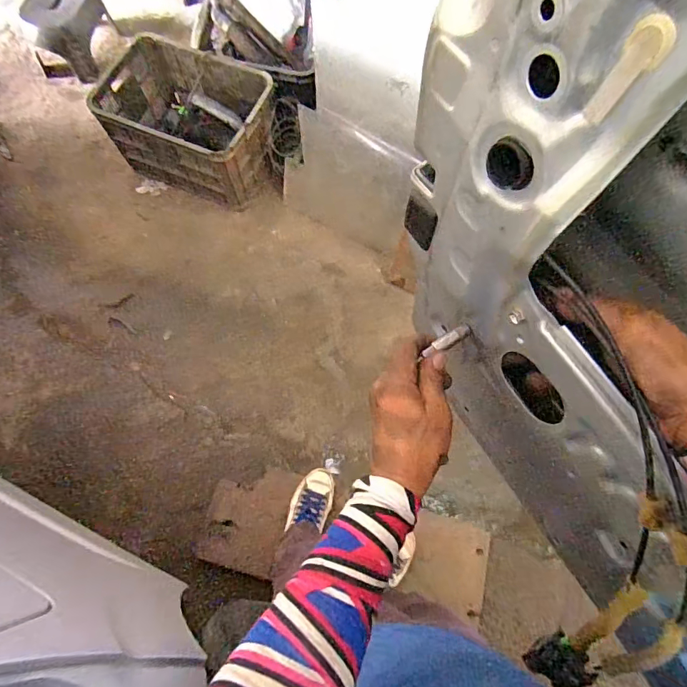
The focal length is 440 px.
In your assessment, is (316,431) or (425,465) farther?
(316,431)

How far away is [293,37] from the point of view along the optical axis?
1.728m

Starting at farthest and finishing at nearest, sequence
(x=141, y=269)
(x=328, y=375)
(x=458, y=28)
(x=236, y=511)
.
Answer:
(x=141, y=269)
(x=328, y=375)
(x=236, y=511)
(x=458, y=28)

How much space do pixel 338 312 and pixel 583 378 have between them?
1.246 metres

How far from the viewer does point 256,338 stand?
5.065 ft

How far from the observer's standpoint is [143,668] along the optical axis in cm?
49.9

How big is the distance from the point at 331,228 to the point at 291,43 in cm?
79.6

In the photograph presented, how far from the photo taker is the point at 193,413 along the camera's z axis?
4.558 feet

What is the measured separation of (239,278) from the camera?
1592 millimetres

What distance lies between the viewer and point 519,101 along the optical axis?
0.763ft

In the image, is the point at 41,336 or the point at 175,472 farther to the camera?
the point at 41,336

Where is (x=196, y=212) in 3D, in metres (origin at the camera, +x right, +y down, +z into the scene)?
(-0.560, -0.500, 1.679)

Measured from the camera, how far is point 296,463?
132.6 cm

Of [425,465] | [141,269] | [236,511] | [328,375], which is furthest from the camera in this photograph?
[141,269]

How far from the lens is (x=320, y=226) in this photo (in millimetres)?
1592

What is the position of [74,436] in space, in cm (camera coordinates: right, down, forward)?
(-80.8, 28.0, 132.2)

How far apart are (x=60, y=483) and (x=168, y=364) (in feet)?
1.494

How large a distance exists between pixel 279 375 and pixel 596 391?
4.055ft

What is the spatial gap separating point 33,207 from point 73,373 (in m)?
0.816

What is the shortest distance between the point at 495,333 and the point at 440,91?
0.192 meters

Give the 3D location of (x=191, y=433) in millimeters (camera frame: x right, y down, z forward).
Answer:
(-472, 277, 1361)

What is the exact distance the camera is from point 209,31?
1.649 m

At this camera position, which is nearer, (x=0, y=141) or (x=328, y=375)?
(x=328, y=375)
